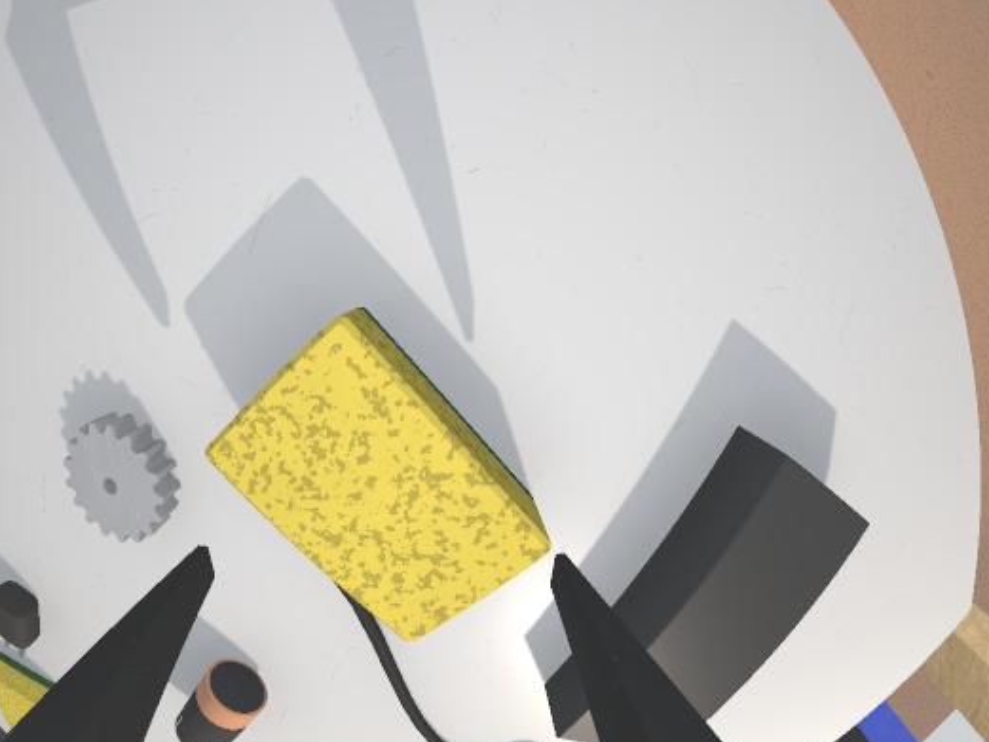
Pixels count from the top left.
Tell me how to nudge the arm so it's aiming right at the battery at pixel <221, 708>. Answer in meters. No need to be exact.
Jog 0.08m to the left and 0.10m down.

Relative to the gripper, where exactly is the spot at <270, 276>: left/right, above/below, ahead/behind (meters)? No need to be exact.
It needs 0.04m to the left, 0.08m up and 0.06m forward.

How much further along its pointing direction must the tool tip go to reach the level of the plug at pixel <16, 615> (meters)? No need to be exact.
0.04m in the pointing direction.

